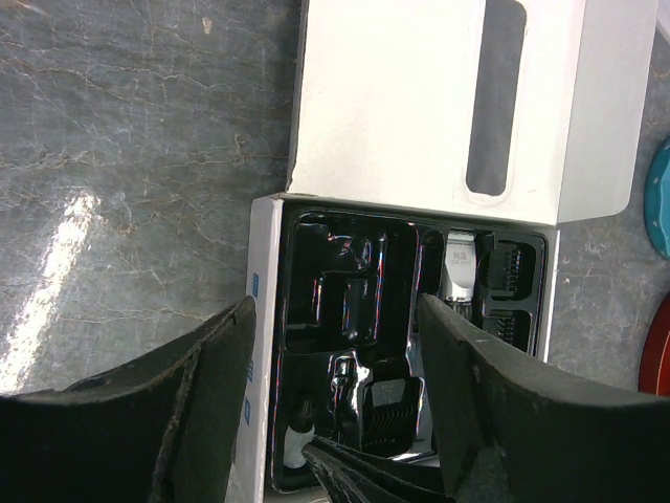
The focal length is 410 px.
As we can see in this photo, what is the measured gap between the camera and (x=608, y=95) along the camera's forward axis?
337 millimetres

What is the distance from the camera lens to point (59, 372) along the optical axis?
0.844 ft

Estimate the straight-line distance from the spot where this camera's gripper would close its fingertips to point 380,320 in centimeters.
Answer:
17.0

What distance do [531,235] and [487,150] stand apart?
95mm

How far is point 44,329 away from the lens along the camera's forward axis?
0.252m

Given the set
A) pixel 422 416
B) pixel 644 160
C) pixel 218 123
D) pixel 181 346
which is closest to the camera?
pixel 181 346

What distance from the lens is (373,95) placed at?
26.8 centimetres

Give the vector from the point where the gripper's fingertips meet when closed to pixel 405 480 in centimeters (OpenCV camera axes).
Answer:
(3.7, 10.6, 7.5)

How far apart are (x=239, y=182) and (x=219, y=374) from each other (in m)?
0.215

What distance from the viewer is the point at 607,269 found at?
0.516m

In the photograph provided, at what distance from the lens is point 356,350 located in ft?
0.984

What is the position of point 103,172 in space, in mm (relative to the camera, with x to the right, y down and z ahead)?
(-151, -51, 259)

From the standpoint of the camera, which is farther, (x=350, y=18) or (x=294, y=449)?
(x=294, y=449)

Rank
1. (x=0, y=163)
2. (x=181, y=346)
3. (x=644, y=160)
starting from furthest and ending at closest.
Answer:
(x=644, y=160), (x=0, y=163), (x=181, y=346)

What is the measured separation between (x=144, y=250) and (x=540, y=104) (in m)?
0.331

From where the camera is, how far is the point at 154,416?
0.226ft

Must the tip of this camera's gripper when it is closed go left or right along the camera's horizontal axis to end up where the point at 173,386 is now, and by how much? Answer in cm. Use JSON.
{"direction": "left", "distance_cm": 3.0}

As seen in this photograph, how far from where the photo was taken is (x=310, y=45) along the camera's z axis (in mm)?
245

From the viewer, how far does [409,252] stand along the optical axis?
0.319 metres

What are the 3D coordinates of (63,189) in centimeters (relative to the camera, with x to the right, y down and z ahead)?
(-17.1, -3.9, 25.0)

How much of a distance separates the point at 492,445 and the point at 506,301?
1.016 ft

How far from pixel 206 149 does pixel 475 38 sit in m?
0.213

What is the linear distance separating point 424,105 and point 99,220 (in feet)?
0.754

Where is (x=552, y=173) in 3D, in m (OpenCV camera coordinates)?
(0.185, -0.070, 0.358)

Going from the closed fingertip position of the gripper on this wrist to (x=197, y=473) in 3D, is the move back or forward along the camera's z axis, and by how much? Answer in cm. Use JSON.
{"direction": "back", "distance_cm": 6.0}

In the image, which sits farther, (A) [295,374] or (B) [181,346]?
(A) [295,374]

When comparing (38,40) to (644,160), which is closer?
(38,40)
